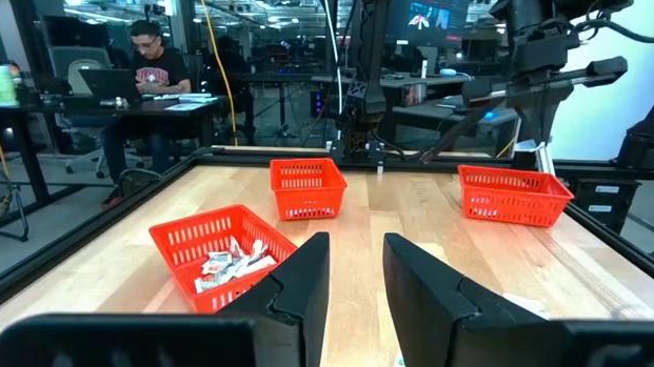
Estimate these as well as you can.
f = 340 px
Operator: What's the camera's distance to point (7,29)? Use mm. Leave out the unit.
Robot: 3267
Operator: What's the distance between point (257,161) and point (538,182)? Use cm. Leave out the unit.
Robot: 55.8
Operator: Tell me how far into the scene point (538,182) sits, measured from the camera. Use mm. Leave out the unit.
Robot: 583
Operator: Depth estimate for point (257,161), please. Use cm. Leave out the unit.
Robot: 77.4
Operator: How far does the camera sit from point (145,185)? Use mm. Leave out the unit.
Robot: 614
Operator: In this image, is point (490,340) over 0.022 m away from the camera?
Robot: Yes.
